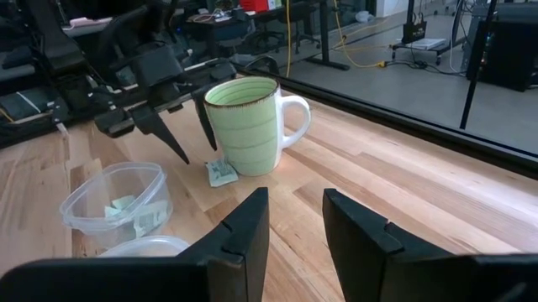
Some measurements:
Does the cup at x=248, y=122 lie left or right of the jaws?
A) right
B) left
B

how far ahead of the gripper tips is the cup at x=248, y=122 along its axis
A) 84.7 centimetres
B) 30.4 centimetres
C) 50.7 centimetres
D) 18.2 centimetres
D

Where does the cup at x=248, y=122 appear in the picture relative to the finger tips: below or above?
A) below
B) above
B

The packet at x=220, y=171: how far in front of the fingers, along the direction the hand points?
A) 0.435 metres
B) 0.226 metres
B

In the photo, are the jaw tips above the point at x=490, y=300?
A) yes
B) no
A

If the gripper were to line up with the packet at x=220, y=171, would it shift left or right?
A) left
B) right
A

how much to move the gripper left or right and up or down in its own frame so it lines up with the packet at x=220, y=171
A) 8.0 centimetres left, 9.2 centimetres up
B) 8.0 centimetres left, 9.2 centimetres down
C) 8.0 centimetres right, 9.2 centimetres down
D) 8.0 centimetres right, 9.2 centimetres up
B

